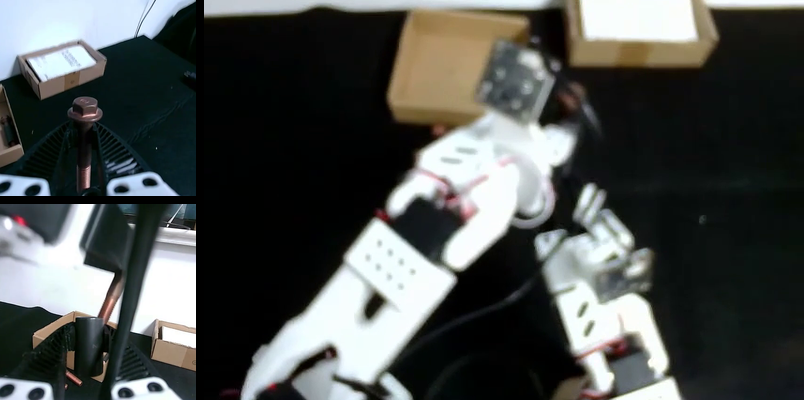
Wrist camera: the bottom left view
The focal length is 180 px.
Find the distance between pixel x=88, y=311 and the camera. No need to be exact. approximately 53 centimeters
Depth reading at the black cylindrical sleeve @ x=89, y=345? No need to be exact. approximately 12 centimeters
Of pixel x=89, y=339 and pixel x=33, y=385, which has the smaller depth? pixel x=33, y=385
